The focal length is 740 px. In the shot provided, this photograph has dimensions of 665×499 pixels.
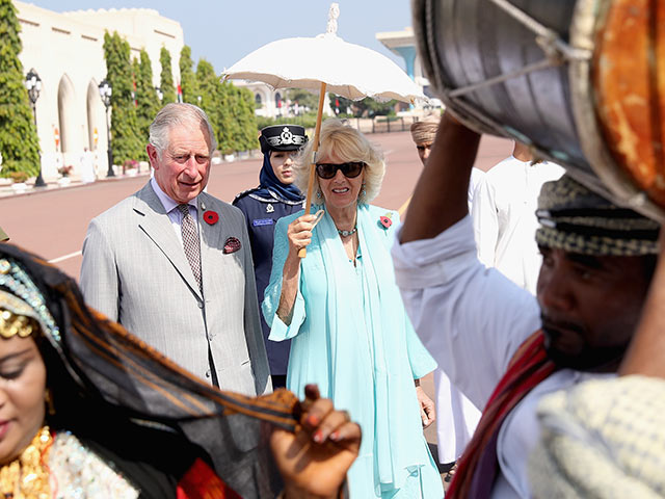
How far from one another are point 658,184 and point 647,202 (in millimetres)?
46

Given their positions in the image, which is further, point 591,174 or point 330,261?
point 330,261

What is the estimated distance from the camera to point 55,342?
64.9 inches

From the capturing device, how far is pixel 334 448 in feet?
4.73

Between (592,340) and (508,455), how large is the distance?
271 millimetres

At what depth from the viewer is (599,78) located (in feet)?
2.81

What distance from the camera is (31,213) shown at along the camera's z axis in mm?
19312

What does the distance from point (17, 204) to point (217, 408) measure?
22424mm

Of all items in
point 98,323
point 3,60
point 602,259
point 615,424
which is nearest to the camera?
point 615,424

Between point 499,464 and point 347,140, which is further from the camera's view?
point 347,140

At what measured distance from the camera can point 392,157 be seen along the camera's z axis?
1329 inches

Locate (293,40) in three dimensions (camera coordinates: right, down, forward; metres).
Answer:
(-0.22, -1.20, 4.23)

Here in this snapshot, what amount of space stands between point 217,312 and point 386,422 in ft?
3.33

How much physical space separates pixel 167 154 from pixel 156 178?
14 centimetres

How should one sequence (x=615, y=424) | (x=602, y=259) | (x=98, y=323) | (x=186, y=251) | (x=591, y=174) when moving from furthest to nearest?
1. (x=186, y=251)
2. (x=98, y=323)
3. (x=602, y=259)
4. (x=591, y=174)
5. (x=615, y=424)

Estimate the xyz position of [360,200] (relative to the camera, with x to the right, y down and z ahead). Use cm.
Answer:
(15, -28, 414)

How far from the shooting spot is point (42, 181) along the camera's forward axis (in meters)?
29.0

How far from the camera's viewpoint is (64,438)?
175 cm

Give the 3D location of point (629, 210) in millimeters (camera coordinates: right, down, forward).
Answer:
(486, -64, 1210)

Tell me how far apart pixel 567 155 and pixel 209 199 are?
9.59 ft

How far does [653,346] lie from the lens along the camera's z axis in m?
1.01

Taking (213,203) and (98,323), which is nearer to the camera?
(98,323)

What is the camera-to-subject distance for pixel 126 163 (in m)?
37.6
